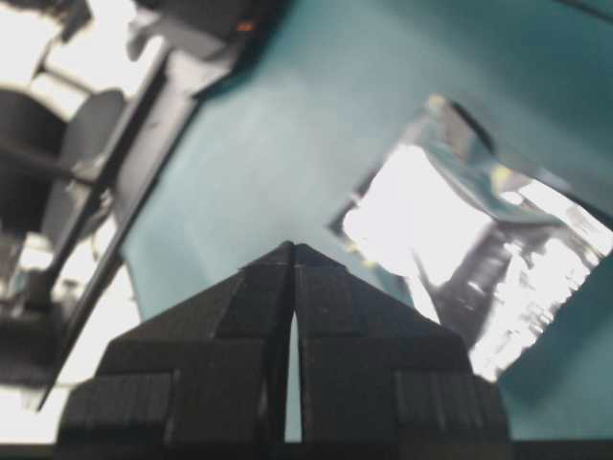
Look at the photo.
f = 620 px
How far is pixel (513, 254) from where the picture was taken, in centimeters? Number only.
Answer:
32.6
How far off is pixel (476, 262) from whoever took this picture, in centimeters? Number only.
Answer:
34.2
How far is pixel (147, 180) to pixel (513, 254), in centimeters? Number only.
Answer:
51.0
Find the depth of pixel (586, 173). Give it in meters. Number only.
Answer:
0.320
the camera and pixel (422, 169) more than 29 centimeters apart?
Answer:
Yes
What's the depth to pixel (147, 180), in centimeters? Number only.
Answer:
73.7
